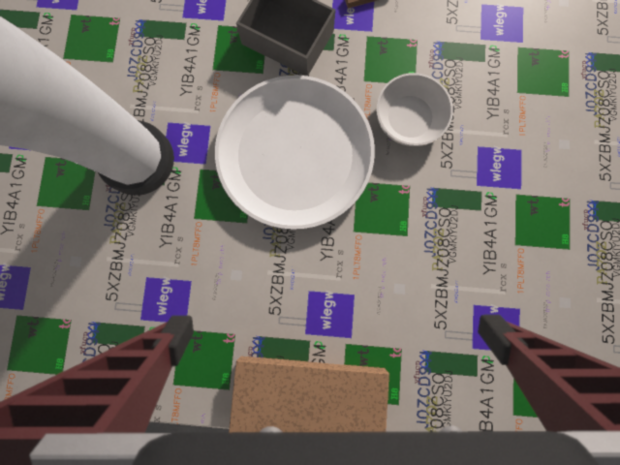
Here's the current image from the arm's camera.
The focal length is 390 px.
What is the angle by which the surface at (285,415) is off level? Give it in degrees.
0°
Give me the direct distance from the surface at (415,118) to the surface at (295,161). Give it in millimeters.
158 millimeters
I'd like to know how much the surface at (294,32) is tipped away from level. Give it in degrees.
0°
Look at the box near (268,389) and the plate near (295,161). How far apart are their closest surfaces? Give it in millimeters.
150 millimeters
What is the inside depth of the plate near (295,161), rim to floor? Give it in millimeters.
16 millimeters
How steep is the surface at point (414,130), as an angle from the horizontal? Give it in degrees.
0°
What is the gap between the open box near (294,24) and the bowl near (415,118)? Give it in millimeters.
94 millimeters
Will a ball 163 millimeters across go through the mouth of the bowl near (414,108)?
No
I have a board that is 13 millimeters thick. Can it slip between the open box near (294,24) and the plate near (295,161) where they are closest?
No
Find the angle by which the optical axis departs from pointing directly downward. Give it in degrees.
8°
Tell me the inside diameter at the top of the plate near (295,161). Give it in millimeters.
183 millimeters
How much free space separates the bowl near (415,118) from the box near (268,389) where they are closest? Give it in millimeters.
261 millimeters
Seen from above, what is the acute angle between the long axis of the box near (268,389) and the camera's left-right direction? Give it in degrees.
5°
